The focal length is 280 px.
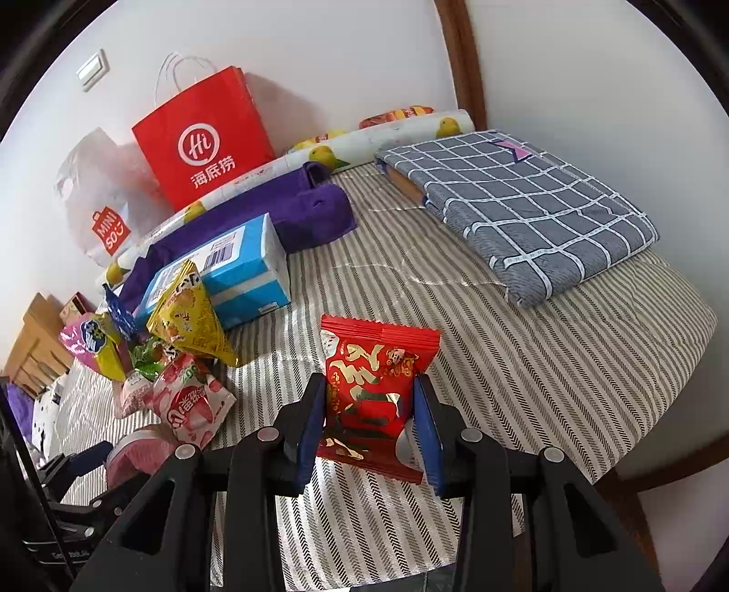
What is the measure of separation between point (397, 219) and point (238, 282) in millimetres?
179

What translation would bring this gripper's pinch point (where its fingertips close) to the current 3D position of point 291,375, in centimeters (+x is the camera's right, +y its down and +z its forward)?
(-5.6, 1.0, 5.8)

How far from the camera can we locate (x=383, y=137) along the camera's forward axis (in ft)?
1.392

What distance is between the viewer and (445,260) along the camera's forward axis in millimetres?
232

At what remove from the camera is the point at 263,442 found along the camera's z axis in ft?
0.231

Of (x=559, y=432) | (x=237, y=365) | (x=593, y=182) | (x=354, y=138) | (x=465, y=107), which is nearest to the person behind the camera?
(x=559, y=432)

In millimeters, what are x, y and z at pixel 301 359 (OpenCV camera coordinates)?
(-49, 36, 195)

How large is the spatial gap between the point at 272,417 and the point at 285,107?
0.599 meters

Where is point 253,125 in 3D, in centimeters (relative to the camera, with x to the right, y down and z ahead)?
(-20.9, -32.9, 39.1)

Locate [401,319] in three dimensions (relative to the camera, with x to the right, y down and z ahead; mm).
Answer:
(22, 7, 199)

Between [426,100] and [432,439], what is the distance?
71.0 cm

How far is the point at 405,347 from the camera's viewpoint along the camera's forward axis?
0.116 metres

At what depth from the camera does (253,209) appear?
0.416 meters

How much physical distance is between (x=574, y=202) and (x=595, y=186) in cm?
6.2

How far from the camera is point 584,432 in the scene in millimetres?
113

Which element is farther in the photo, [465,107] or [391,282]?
[465,107]

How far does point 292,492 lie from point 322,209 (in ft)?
0.880

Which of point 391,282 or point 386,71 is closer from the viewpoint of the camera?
point 391,282

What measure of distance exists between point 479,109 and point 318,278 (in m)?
0.609

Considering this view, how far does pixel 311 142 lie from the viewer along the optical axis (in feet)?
1.580

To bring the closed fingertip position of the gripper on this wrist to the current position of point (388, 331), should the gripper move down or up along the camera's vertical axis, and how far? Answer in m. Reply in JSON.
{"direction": "up", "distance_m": 0.027}

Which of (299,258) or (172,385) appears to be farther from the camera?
(299,258)

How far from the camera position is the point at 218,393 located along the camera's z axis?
0.179 m

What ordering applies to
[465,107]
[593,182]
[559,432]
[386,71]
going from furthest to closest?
[465,107] → [386,71] → [593,182] → [559,432]

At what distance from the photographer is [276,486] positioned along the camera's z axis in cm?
6.3

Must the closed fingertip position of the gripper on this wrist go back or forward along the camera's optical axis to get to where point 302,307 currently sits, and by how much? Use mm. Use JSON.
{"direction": "forward", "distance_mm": 105}

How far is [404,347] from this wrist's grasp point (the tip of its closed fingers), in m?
0.028
